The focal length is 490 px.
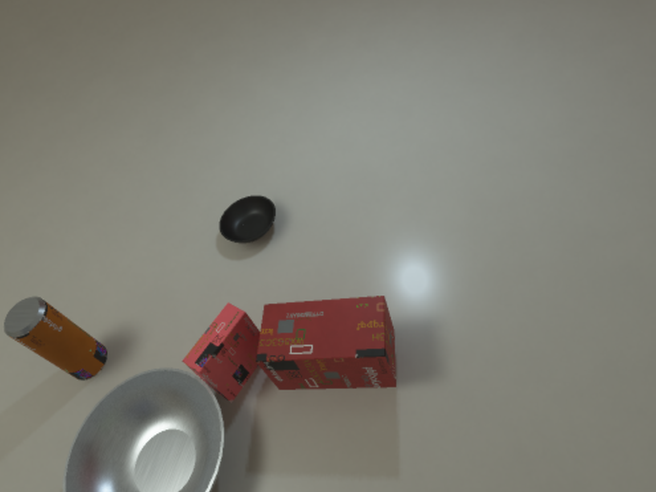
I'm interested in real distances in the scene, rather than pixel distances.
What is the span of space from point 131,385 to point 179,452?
0.311ft

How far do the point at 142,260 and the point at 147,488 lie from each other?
0.338 meters

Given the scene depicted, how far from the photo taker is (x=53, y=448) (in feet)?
1.913

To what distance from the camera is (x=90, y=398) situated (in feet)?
2.015

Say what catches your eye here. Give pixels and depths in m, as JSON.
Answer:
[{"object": "bowl", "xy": [248, 219], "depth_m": 0.734}, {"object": "box", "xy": [225, 352], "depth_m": 0.524}, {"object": "can", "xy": [54, 338], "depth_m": 0.560}]

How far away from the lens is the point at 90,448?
535 millimetres

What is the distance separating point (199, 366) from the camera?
0.502 meters

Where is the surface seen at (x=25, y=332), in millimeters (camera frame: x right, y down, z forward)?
(-338, 97, 531)

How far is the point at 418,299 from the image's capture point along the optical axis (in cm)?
59.1

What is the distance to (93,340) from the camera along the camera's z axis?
62.5 cm

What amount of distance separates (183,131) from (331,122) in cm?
29.6

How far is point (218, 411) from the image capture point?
0.512 meters

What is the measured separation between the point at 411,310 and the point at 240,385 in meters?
0.218

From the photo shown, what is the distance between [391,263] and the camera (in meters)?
0.631

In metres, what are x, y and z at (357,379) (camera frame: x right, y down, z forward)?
(0.031, 0.142, 0.523)
